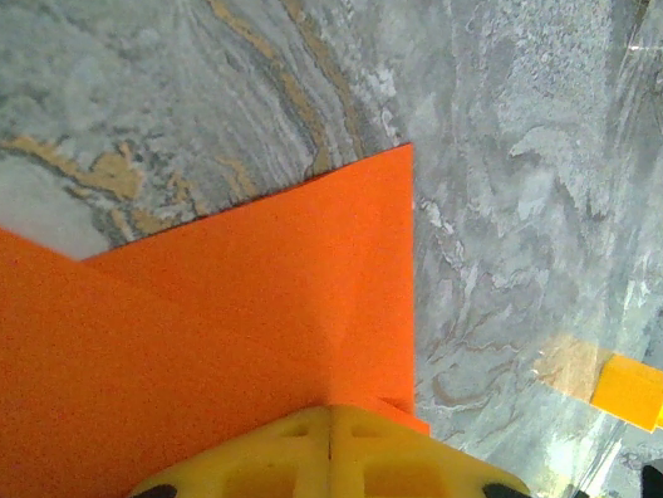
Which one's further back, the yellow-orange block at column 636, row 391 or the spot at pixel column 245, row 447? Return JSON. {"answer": "yellow-orange block at column 636, row 391"}
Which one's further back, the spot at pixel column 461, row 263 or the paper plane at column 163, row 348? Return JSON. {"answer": "spot at pixel column 461, row 263"}
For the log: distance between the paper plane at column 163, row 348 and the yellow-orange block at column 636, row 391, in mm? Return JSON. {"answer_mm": 355}
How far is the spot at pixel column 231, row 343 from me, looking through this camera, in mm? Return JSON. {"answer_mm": 68}
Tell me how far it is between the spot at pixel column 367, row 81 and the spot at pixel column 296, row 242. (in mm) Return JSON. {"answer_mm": 27}
